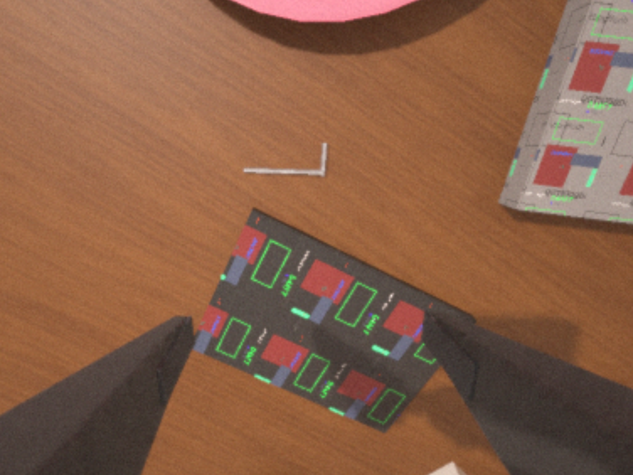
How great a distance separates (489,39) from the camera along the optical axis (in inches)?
8.99

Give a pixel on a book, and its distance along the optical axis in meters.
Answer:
(320,324), 0.265 meters

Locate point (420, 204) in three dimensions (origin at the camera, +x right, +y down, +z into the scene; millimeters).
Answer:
(70, -21, 253)

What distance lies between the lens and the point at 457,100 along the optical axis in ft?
0.775

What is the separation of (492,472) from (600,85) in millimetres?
319

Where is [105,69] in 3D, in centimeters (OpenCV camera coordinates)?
(-13.6, -10.6, 22.1)

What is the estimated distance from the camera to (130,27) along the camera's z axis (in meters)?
0.216

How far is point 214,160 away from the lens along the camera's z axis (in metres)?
0.239

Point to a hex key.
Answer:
(293, 170)

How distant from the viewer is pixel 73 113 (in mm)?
227

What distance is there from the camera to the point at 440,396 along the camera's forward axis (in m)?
0.298

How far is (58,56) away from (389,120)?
0.215m

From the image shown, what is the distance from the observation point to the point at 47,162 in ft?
0.768

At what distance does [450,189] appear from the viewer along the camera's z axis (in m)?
0.251
